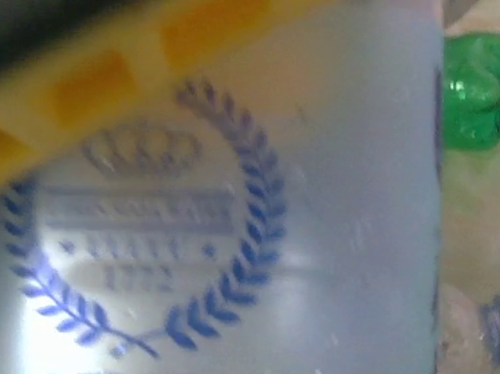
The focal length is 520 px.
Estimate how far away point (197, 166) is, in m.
0.057
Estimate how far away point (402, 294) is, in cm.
6.0
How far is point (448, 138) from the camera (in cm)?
28.0
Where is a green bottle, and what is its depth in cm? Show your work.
Position in the image: (488, 90)
Opposite edges: (490, 32), (490, 149)
Span in pixels = 149 - 32 = 117 px
Physical span ≈ 5.9 cm
Depth = focal length * physical span / span in pixels = 520 * 5.9 / 117 = 26.2 cm
